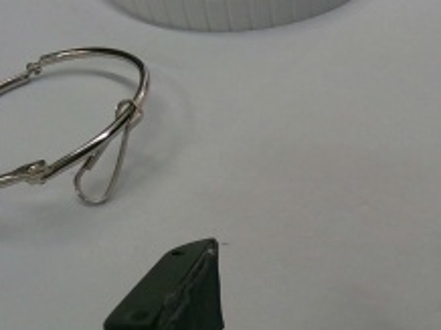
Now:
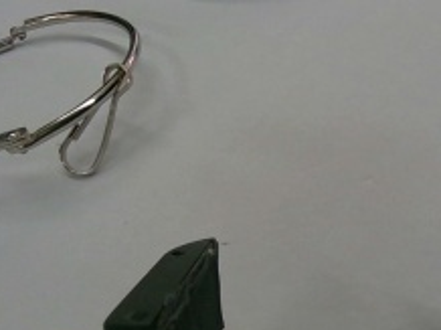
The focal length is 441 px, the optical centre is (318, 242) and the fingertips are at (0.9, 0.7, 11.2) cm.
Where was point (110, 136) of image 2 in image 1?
[121, 166]
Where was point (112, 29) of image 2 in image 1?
[123, 64]
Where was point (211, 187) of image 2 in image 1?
[217, 213]
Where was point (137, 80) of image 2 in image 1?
[147, 113]
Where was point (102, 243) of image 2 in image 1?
[114, 267]
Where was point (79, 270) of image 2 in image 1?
[93, 293]
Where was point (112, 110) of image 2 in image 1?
[123, 142]
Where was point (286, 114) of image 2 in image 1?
[287, 143]
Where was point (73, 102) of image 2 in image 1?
[88, 135]
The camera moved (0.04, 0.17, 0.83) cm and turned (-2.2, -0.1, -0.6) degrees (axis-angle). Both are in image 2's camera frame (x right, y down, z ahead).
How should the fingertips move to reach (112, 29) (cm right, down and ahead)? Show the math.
Same point in image 1: (123, 64)
Lens distortion: small
Without the rotation = (123, 64) rotated by (2.2, 0.1, 0.6) degrees = (123, 42)
Parallax in y = 42 − 29 = 13 px
Pixels from centre = 42 − 242 = -200 px
Depth = (focal length × move down − pixels from centre × move ahead) ÷ parallax = (441 × 0.17 − (-200) × 0.83) ÷ 13 = (74.97 − (-166)) ÷ 13 = 240.97 ÷ 13 = 18.5 cm
Right of the camera = (x − centre x) × depth ÷ focal length = (112 − 318) × 18.5 ÷ 441 = -8.6 cm
Down from the camera = (y − centre y) × depth ÷ focal length = (29 − 242) × 18.5 ÷ 441 = -8.9 cm
From the fingertips = (right, down, depth) − fingertips = (-8.6, -8.9, 18.5) − (0.9, 0.7, 11.2) = (-9.5, -9.6, 7.3) cm
Between the fingers? no
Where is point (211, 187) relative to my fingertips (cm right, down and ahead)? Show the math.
Same point in image 1: (217, 213)
Lens distortion: small
Without the rotation = (217, 213) rotated by (2.2, 0.1, 0.6) degrees = (218, 195)
Parallax in y = 195 − 187 = 8 px, too small to triangulate
Estimated depth ≈ 14.7 cm
Right of the camera = (x − centre x) × depth ÷ focal length = (211 − 318) × 14.7 ÷ 441 = -3.6 cm
Down from the camera = (y − centre y) × depth ÷ focal length = (187 − 242) × 14.7 ÷ 441 = -1.8 cm
From the fingertips = (right, down, depth) − fingertips = (-3.6, -1.8, 14.7) − (0.9, 0.7, 11.2) = (-4.5, -2.5, 3.5) cm
Between the fingers? no
